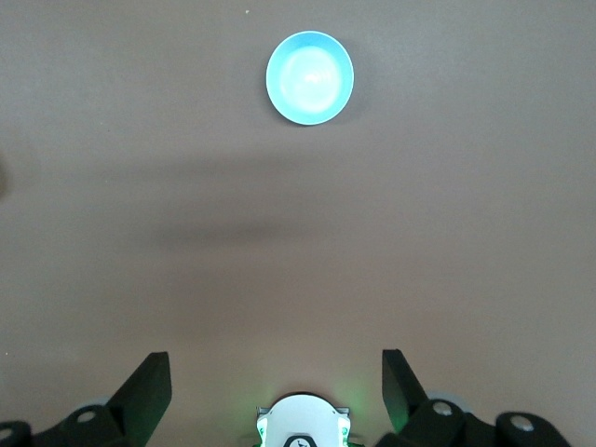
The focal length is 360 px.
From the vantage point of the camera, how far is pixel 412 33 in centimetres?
50.1

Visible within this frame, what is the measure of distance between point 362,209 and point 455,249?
0.17 metres

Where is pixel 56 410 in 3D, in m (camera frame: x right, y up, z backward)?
(-0.507, -0.385, -0.741)

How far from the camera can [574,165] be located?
0.55m

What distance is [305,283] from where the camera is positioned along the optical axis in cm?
62.8

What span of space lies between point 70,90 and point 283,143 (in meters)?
0.33

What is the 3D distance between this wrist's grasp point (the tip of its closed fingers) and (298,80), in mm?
448

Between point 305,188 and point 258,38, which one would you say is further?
point 305,188

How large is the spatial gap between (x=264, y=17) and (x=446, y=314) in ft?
1.84

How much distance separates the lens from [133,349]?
0.69 m

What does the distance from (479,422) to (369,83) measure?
19.56 inches

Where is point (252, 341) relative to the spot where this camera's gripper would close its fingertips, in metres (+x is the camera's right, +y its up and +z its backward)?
(-0.078, -0.157, -0.505)

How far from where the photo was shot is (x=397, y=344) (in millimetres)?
660

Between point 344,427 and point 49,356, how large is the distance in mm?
592

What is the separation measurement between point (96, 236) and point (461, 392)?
2.399ft

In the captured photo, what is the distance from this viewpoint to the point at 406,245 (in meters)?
0.60

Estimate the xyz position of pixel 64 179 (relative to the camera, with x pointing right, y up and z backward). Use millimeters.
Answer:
(-386, 75, -586)

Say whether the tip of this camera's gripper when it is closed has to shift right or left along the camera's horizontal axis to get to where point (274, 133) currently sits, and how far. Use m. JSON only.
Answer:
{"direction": "left", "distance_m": 0.029}

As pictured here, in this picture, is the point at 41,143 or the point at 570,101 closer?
the point at 570,101

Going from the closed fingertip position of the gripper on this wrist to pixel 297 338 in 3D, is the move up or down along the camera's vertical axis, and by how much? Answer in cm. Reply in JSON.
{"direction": "down", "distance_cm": 15.0}

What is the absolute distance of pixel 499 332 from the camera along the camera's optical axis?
0.64 m

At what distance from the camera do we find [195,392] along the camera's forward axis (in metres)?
0.71

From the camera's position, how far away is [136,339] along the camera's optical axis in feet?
2.22

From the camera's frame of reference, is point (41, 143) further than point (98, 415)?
Yes

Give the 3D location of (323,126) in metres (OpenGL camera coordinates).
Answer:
(0.035, 0.149, -0.545)

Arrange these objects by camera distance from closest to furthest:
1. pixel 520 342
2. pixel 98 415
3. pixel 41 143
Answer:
pixel 98 415 < pixel 41 143 < pixel 520 342

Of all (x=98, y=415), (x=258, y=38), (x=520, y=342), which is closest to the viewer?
(x=98, y=415)
